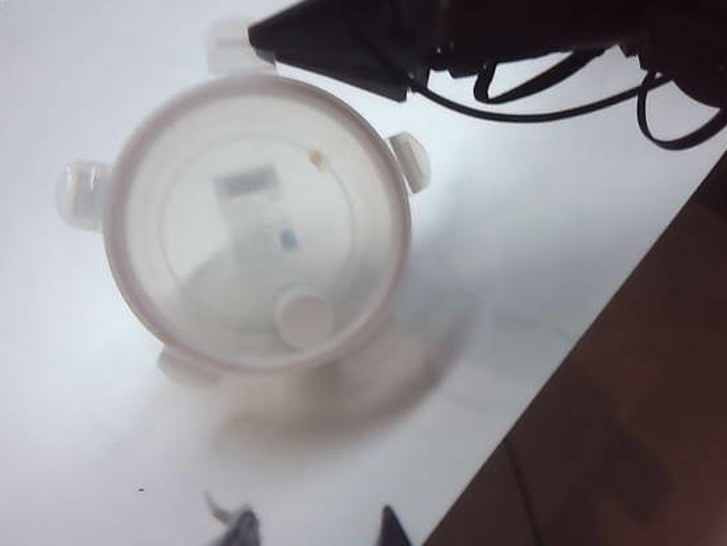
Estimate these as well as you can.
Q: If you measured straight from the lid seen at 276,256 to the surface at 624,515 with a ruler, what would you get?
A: approx 986 millimetres
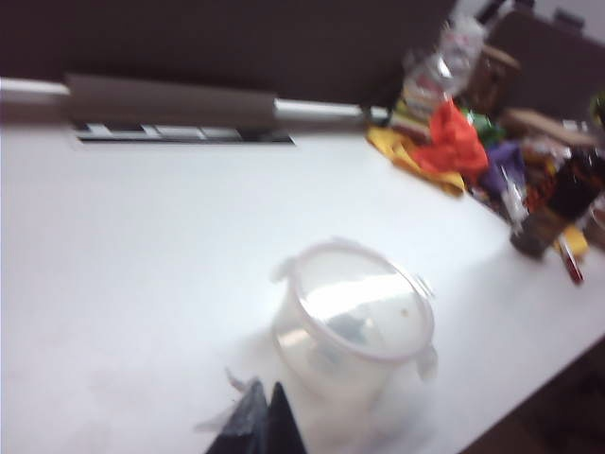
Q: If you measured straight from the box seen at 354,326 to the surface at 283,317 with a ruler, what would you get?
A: approx 101 millimetres
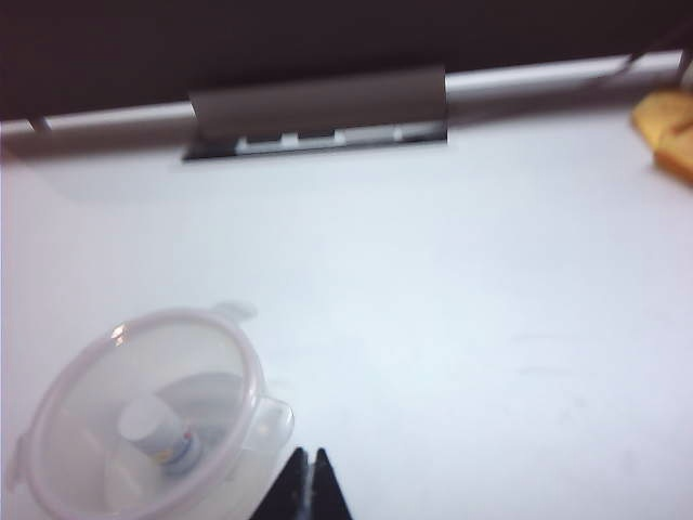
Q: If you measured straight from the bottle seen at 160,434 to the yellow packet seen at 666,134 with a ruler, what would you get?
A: approx 577 millimetres
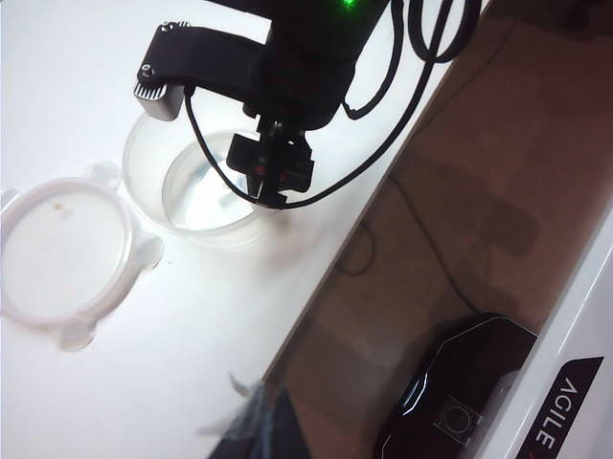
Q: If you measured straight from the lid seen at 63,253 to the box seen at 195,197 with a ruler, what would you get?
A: approx 146 millimetres
